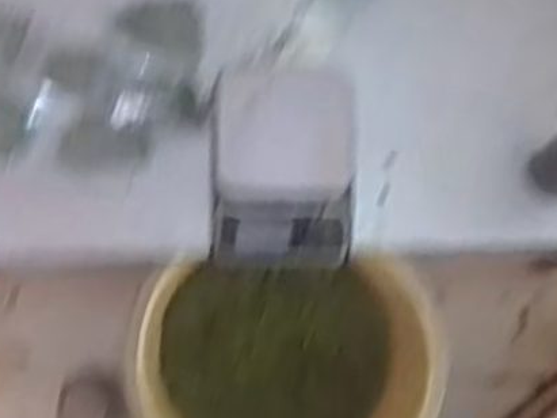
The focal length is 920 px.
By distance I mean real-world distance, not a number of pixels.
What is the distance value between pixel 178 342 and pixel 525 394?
0.647 meters

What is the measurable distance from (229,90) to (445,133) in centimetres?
26.2

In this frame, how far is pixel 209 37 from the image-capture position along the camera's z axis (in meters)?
1.085

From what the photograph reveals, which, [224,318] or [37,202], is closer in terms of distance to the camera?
[37,202]

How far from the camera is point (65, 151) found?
105.1cm

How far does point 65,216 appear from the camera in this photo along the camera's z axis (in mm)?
1049

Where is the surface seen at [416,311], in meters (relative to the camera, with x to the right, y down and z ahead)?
(0.169, 0.126, 1.147)

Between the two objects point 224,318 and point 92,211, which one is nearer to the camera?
point 92,211

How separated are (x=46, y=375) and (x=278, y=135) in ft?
2.299

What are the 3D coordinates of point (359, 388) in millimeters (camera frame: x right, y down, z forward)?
(106, 237, 1226)

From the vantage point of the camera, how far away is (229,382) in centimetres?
120.4

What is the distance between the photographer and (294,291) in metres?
1.188

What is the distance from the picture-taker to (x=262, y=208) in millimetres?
1019

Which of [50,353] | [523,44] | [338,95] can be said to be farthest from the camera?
[50,353]

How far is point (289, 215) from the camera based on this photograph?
3.348ft

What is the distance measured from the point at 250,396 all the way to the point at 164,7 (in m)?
0.514

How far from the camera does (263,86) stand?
100.8 centimetres

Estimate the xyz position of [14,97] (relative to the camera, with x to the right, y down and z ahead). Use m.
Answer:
(-0.307, -0.130, 1.041)

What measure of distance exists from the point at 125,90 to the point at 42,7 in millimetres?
138

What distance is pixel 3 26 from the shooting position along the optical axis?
1.048 metres

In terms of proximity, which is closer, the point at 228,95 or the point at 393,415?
the point at 228,95

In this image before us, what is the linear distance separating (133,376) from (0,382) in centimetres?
44.7

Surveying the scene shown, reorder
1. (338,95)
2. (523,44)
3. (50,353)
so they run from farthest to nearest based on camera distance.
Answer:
(50,353) → (523,44) → (338,95)
